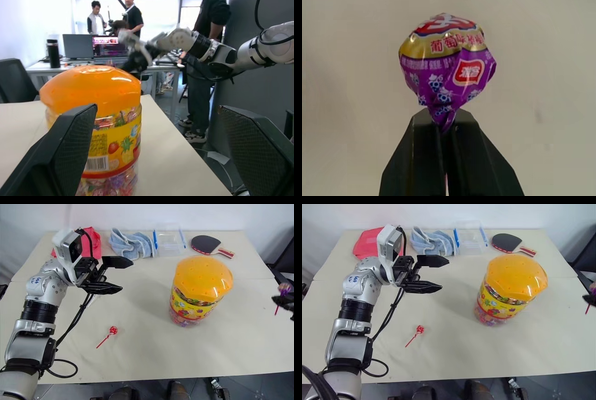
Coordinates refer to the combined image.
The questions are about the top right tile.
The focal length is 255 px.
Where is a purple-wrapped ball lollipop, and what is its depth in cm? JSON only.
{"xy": [447, 68], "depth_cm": 7.7}
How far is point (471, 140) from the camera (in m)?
0.075
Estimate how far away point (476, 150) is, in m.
0.071
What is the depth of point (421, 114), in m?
0.086
